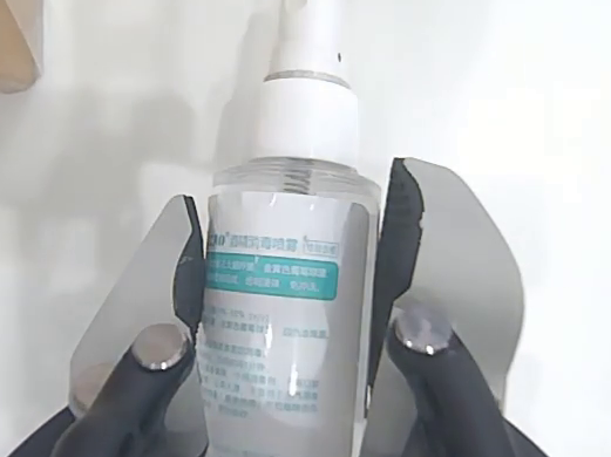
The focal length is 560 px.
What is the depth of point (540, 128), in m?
0.200
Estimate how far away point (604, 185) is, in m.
0.199
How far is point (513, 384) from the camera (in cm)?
20.8
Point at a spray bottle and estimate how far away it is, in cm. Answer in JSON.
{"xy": [290, 254], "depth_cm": 11.1}
